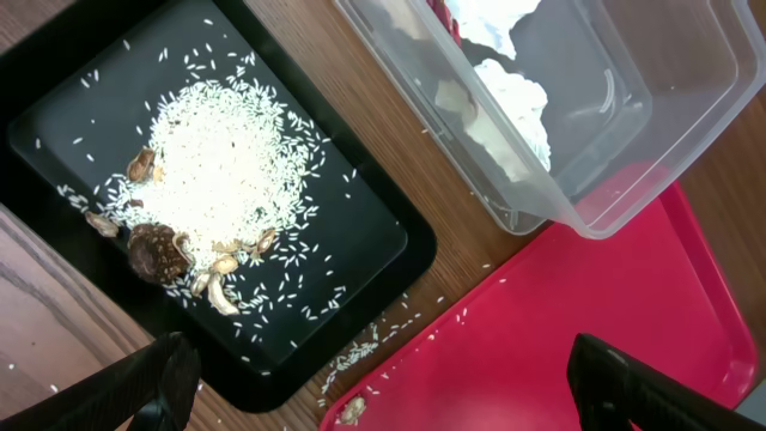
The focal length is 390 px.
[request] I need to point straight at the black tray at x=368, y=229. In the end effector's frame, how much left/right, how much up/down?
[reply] Left: 12 mm, down: 76 mm.
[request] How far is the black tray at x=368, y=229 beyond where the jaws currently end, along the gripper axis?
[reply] 208 mm.
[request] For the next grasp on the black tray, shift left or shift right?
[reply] Left.
